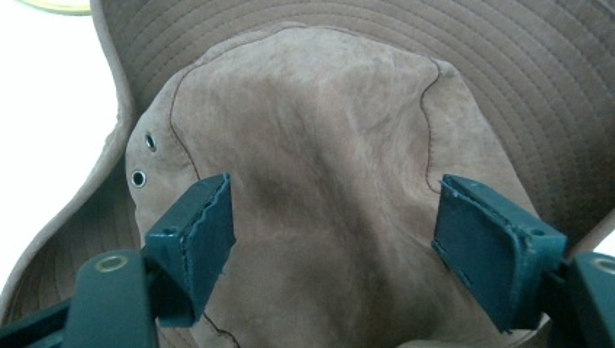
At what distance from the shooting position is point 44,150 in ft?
0.685

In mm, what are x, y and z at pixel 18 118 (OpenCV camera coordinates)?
(-194, -37, 211)

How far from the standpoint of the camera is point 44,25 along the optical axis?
0.217 metres

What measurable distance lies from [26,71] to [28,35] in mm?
26

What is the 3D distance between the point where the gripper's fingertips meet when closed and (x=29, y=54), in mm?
241

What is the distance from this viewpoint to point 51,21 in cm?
21.8

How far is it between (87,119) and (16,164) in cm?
5.3

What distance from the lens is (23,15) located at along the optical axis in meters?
0.218

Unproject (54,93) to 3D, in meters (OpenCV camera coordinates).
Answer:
(-0.172, -0.055, 0.213)

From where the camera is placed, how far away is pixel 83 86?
214 millimetres

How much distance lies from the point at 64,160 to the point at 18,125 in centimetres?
4.0

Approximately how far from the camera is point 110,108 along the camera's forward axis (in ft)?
0.699

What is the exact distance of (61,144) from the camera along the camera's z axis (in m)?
0.210

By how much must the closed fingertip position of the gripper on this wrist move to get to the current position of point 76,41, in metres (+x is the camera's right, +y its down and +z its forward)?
(-0.169, -0.099, 0.105)

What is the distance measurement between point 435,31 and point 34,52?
276 mm

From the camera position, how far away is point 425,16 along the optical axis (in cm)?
21.6

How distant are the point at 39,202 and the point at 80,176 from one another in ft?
0.099

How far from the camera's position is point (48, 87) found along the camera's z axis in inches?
8.40

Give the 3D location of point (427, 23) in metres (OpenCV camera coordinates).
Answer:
(0.083, -0.103, 0.216)

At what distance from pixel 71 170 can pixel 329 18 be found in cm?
20.4
